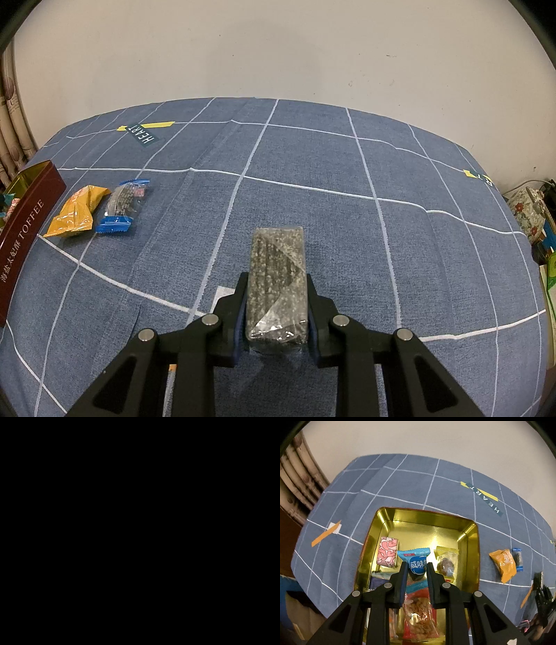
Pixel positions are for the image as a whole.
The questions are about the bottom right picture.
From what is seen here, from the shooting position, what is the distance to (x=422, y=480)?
0.268 meters

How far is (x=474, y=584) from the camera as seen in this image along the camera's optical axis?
0.450 feet

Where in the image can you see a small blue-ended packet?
(517, 559)

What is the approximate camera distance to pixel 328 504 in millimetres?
242

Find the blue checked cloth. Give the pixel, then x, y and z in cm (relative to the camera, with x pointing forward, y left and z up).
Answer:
(411,486), at (25.8, 1.8, 13.6)

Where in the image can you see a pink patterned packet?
(388, 551)

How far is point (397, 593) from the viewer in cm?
6.9

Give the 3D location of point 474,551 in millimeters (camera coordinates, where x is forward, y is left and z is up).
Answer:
(158, -96, -23)

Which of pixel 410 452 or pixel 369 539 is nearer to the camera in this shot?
pixel 369 539

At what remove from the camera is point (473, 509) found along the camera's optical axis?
0.236 m

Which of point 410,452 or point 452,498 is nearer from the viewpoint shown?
point 452,498

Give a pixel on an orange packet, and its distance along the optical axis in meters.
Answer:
[503,564], 0.165 meters

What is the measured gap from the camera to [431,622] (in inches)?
4.65

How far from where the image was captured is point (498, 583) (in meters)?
0.168

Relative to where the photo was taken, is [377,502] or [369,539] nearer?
[369,539]

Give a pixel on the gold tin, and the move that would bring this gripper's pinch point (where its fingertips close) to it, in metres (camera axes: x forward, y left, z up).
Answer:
[469, 531], offset (0.053, -0.099, 0.048)

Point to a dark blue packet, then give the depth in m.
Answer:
(377, 581), 0.155 m

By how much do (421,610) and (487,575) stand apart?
0.150 meters

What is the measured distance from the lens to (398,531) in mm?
208

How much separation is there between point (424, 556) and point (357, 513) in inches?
7.33

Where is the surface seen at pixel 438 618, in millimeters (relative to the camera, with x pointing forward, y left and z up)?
(149, -38, -146)

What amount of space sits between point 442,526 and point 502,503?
251 mm

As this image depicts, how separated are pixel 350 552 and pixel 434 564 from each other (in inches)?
6.37
